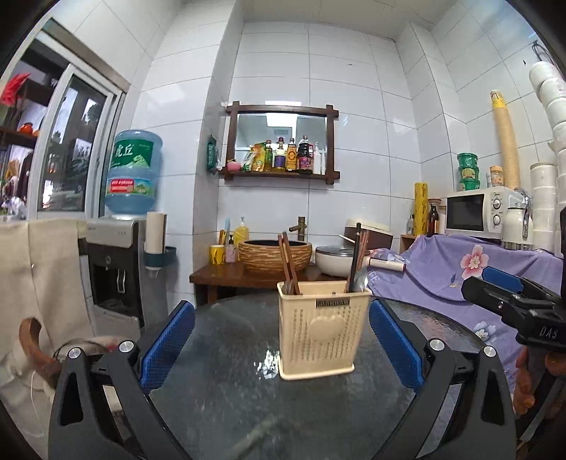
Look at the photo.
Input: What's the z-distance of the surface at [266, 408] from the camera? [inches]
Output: 9.3 in
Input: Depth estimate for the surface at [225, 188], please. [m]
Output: 1.375 m
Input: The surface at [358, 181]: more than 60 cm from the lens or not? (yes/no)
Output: Yes
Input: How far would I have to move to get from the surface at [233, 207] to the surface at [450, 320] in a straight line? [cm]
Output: 130.5 cm
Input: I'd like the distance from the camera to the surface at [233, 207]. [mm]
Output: 1383 mm
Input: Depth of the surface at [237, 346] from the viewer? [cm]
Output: 40.8 cm
